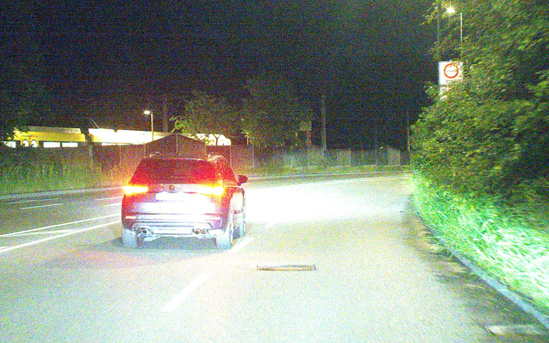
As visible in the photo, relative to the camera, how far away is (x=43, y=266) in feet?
46.4

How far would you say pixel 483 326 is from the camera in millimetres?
9120

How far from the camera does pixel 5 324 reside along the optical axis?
9.31 m

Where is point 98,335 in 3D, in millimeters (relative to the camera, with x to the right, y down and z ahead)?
(-1534, 1427, 8676)

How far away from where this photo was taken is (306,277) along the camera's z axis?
12803 mm

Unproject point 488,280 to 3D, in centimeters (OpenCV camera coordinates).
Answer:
(262, 133, 1219)

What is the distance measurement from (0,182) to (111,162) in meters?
14.6

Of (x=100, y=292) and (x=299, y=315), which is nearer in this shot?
(x=299, y=315)

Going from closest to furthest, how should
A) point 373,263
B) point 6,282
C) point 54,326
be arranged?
1. point 54,326
2. point 6,282
3. point 373,263

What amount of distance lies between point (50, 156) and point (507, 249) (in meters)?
37.3

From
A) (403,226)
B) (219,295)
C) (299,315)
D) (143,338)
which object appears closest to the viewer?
(143,338)

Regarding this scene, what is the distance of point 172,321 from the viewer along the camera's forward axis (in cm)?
938

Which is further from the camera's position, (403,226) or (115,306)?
(403,226)

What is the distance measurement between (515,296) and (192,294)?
3543mm

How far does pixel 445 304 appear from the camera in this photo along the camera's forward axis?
10.6 m

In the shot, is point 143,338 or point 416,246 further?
point 416,246

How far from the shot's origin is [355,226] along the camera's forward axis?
2247 cm

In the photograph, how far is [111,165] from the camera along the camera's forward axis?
47.9m

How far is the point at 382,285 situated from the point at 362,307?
5.67ft

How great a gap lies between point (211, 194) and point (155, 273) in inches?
88.8

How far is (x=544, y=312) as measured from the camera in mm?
9279

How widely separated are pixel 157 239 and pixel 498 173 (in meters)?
5.94

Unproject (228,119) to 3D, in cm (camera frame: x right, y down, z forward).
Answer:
(-311, -348, 6755)
